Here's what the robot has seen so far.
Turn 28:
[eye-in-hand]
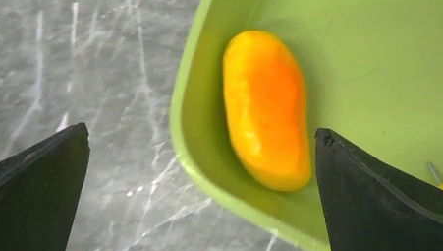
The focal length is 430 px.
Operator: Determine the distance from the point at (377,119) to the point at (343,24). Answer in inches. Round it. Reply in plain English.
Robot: In the real scene, the point at (377,119) and the point at (343,24) are separated by 3 inches, point to point.
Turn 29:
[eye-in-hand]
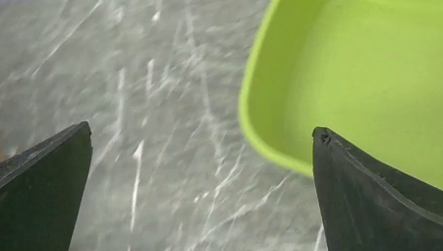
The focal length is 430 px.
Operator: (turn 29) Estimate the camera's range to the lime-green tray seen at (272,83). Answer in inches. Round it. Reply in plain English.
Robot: The lime-green tray seen at (272,83) has a depth from the camera of 16 inches.
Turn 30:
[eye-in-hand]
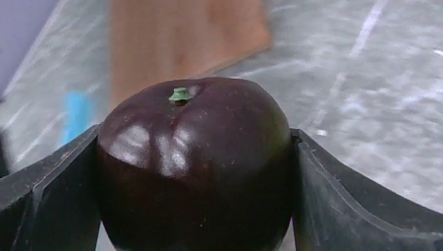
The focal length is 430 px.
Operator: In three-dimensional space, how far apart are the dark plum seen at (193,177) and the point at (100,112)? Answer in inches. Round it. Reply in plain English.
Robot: Between the dark plum seen at (193,177) and the point at (100,112), the distance is 19 inches.
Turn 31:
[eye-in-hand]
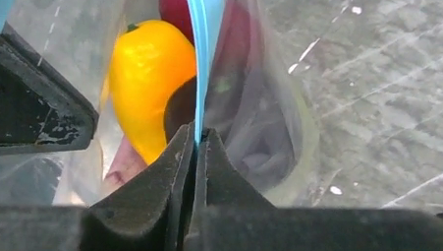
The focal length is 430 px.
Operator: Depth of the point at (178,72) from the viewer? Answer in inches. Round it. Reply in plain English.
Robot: The camera's distance to the point at (178,72) comes out to 9 inches.
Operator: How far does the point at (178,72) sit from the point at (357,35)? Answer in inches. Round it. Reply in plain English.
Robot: Measured point to point, the point at (357,35) and the point at (178,72) are 7 inches apart.
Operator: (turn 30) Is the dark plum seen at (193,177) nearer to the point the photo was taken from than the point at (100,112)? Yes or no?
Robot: yes
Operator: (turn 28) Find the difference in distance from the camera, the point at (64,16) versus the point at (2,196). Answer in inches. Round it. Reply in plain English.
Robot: Behind the point at (2,196), at a greater camera distance, sits the point at (64,16), by 12 inches.
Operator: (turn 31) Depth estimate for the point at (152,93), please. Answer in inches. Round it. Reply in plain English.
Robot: From the lens, the point at (152,93) is about 9 inches away.
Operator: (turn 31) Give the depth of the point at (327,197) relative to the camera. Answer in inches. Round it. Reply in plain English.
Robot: The estimated depth of the point at (327,197) from the camera is 13 inches.
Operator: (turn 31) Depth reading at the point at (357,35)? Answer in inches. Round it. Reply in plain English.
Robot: The camera is separated from the point at (357,35) by 13 inches.
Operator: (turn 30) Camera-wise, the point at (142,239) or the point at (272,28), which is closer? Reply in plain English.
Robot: Comparing the point at (142,239) with the point at (272,28), the nearer to the camera is the point at (142,239).
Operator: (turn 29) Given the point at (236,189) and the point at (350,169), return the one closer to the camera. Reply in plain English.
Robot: Between the point at (236,189) and the point at (350,169), the lens is nearest to the point at (350,169).
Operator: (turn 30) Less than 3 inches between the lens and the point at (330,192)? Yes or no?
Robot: no
